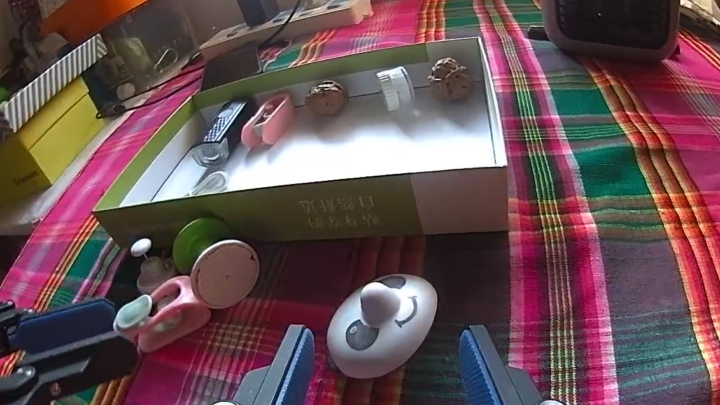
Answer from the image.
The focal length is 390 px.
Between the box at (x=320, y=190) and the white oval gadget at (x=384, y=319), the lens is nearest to the white oval gadget.
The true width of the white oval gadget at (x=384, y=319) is 4.3 centimetres.
